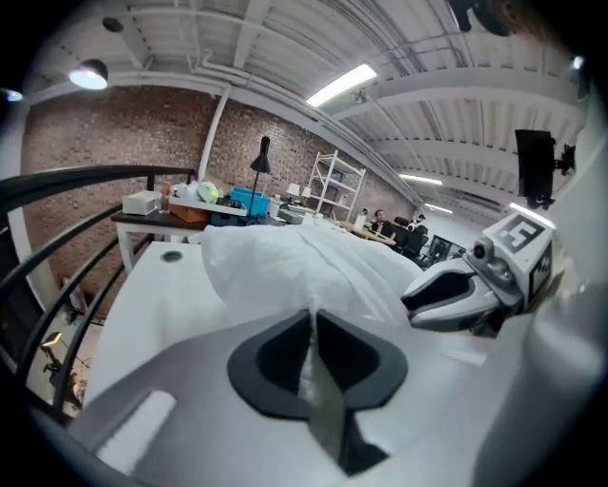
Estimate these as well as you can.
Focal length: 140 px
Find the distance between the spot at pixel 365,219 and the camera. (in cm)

220.9 cm

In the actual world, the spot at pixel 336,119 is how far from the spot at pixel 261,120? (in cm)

143.5 cm

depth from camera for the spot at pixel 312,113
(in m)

2.211 m

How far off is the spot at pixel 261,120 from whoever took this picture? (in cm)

217.5 cm

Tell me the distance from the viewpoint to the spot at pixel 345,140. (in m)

3.095 m

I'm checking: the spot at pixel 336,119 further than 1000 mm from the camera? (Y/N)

Y

